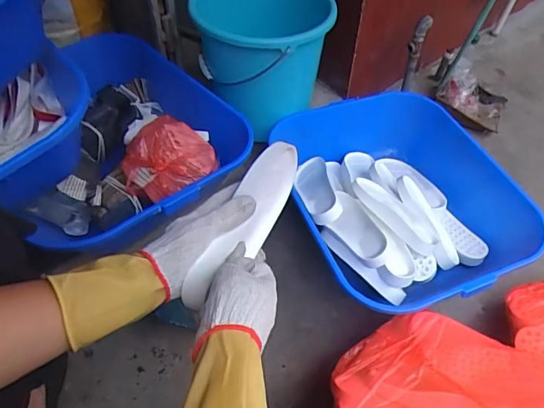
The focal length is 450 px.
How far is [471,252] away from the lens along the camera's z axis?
42.07 inches

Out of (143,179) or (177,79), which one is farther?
(177,79)

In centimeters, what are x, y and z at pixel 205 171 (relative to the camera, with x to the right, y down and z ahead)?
(-14.1, -6.9, 96.1)

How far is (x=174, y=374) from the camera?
928 mm

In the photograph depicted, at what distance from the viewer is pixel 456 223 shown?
3.780 ft

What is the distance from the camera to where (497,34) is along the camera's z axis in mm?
1855

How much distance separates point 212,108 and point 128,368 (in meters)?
0.61

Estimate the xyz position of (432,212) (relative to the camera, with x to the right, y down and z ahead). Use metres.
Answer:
(0.412, 0.022, 1.134)

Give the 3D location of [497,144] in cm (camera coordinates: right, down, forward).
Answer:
(71.4, -18.8, 138.7)

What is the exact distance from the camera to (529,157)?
1358 millimetres

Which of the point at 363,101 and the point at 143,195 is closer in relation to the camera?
the point at 143,195

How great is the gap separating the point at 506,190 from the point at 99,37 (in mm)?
1196

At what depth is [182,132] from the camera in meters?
0.98

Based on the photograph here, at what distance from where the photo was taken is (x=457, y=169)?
1.23 metres

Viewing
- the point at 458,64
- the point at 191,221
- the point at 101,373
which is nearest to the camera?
the point at 191,221

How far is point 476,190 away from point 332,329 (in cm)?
58.0

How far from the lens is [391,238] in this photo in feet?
3.27

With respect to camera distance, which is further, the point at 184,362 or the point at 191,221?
the point at 184,362

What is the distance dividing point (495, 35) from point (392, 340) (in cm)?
158.1

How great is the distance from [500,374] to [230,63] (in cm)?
87.3

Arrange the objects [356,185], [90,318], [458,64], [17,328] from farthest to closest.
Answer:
[458,64] → [356,185] → [90,318] → [17,328]

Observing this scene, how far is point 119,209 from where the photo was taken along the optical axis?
3.208 feet

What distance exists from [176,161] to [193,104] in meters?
0.25
